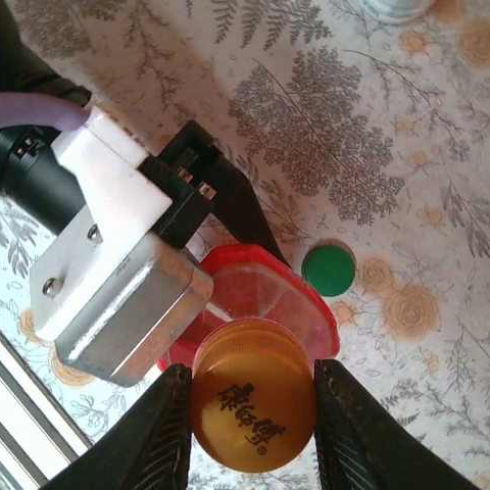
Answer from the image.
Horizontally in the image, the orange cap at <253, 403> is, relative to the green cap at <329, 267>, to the left.
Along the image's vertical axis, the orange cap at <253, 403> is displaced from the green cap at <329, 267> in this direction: down.
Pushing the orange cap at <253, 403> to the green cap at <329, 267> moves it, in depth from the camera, farther
